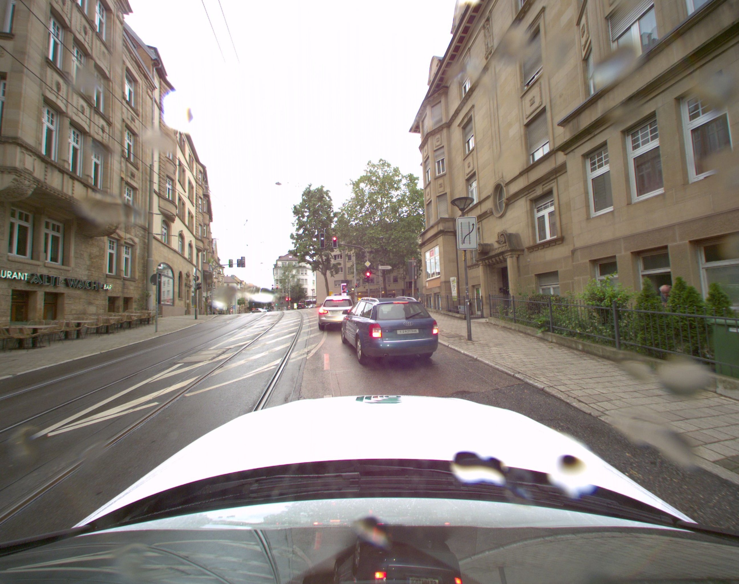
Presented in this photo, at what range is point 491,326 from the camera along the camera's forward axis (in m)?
10.6

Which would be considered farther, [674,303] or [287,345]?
[287,345]

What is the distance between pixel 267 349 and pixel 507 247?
36.6 feet

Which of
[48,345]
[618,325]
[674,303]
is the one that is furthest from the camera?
[48,345]

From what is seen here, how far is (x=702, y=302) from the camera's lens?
500cm

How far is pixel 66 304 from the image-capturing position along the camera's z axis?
12.0 m

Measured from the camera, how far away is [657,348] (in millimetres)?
4771

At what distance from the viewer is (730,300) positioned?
5505mm

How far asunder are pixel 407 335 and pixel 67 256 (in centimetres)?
1580

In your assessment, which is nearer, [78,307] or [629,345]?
[629,345]

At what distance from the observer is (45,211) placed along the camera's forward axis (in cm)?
1099

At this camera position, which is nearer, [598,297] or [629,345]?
[629,345]

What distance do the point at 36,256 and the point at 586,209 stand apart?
772 inches

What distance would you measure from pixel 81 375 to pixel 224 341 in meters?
3.81

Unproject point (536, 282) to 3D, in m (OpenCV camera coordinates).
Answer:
(6.78, -0.32, 11.58)

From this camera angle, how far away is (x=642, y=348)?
5206mm

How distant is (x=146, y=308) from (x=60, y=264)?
6310 millimetres

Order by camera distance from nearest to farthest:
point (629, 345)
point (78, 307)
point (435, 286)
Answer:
point (629, 345) < point (78, 307) < point (435, 286)

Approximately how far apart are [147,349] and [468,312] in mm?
14982

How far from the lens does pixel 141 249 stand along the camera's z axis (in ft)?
58.5

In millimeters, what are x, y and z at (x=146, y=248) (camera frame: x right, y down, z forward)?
(-14961, -2722, 18167)

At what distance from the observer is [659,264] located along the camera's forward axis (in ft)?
21.6

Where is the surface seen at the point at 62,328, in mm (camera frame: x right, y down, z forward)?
(-11976, 1451, 10606)
